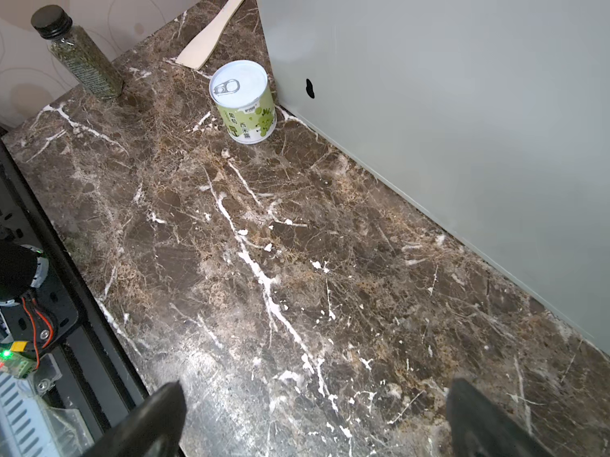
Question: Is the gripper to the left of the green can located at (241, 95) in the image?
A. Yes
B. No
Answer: B

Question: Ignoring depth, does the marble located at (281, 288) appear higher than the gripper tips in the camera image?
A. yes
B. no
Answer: A

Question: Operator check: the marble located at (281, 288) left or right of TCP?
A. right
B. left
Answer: B

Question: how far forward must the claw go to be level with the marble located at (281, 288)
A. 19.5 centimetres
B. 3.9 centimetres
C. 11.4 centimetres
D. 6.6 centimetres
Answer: A

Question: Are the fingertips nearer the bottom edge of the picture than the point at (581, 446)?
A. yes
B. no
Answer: B

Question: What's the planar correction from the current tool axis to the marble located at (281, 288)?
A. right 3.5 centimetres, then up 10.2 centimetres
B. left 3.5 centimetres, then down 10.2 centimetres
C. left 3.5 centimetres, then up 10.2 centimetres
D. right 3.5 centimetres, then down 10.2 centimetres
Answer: B

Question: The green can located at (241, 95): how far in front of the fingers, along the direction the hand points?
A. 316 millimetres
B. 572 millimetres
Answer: A

